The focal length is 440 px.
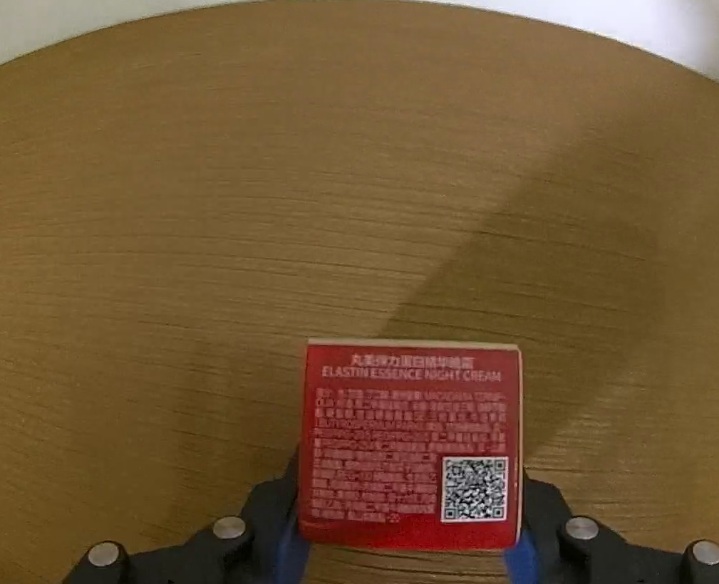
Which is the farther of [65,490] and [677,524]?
[65,490]

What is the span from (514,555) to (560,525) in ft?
0.042

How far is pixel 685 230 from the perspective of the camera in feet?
0.491

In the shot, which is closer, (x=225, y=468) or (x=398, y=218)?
(x=225, y=468)

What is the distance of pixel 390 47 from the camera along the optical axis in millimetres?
193

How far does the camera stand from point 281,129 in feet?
0.580

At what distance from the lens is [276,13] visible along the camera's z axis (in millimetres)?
214

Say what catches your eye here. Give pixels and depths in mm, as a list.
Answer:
- brown table (199,263): 158 mm

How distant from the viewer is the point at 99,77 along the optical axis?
210 millimetres

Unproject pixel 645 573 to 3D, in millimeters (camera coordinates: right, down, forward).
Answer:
(53, 53, 57)

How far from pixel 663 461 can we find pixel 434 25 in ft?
0.747

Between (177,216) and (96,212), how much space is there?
0.047m

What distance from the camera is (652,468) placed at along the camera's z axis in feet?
0.386

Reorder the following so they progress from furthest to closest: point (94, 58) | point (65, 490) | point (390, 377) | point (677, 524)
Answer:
point (94, 58) → point (65, 490) → point (677, 524) → point (390, 377)

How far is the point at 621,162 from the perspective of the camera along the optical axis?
163 mm

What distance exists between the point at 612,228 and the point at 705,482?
10.6cm

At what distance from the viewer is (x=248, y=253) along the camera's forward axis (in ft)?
0.514

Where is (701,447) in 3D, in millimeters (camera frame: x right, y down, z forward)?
(125, 56, 118)
